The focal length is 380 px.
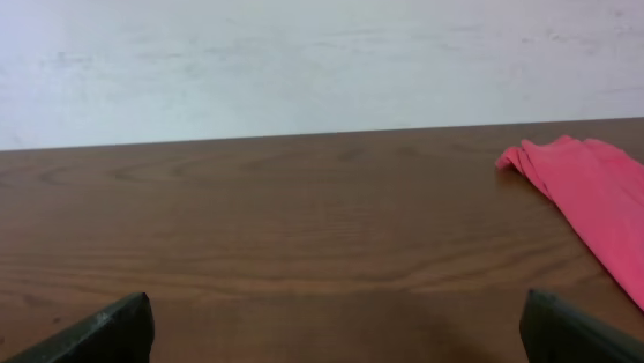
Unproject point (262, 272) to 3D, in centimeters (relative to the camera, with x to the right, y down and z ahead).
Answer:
(-5.5, 8.4, 34.9)

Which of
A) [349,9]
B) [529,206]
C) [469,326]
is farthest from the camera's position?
[349,9]

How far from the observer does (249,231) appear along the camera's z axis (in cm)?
40.4

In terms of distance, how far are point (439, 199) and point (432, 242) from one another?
7.9 cm

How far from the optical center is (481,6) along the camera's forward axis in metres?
0.515

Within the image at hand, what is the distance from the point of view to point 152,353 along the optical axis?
28.3 cm

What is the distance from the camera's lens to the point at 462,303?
0.300 m

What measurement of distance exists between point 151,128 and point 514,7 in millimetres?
581

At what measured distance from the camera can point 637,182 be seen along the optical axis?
0.397 meters

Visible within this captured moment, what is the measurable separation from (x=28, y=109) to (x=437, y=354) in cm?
70.1

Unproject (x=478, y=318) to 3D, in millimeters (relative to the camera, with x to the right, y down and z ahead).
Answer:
(122, 107, 286)

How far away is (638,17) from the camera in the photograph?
0.514m

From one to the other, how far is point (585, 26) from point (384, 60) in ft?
0.950

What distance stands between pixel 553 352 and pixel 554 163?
0.437m

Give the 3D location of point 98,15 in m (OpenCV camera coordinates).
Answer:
(-0.318, -0.236, 0.541)

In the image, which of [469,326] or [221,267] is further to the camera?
[221,267]

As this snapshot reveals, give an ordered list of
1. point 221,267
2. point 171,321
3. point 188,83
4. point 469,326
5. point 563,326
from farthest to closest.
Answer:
point 188,83 → point 221,267 → point 171,321 → point 469,326 → point 563,326

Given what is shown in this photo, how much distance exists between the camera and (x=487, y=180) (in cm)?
45.9

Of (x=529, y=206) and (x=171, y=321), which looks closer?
(x=171, y=321)

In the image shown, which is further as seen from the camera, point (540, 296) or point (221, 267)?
point (221, 267)

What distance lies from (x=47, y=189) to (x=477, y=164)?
586mm

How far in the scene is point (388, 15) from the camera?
0.524 metres

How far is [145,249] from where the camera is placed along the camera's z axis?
39.1cm
